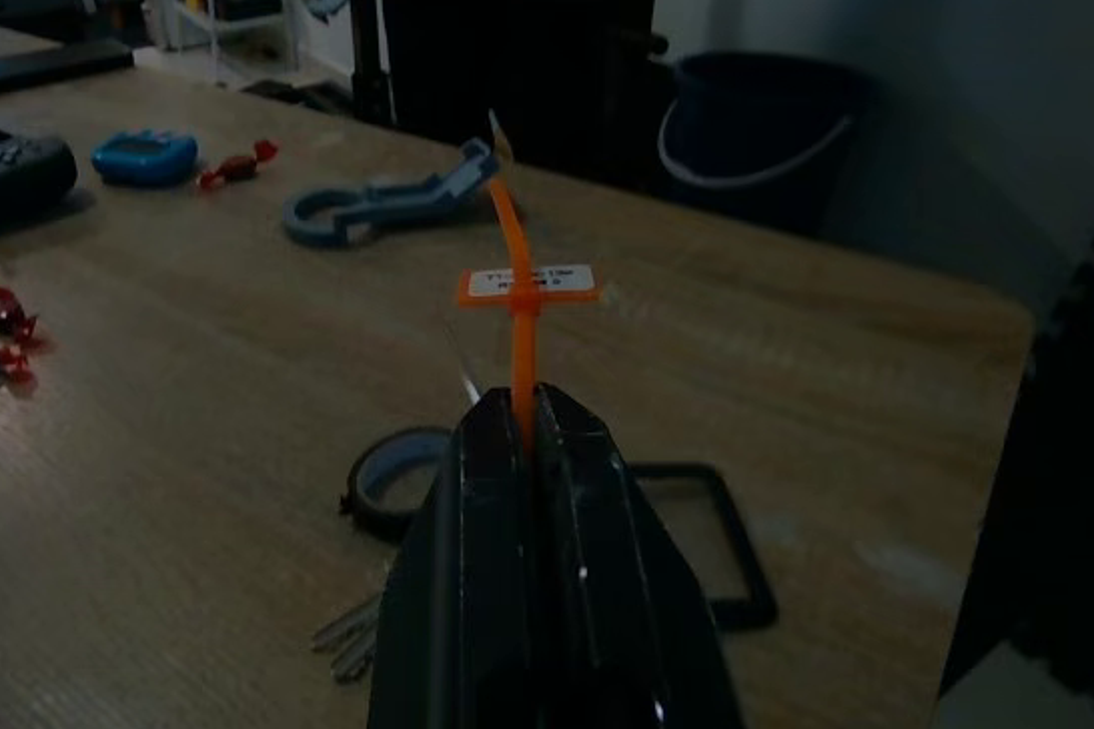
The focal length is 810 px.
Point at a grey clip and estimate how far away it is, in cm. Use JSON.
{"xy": [387, 205], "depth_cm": 51.3}
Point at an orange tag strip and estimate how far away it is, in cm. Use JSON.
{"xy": [523, 335], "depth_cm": 12.5}
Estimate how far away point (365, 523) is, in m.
0.30
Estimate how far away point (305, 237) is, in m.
0.50
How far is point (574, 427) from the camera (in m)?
0.09
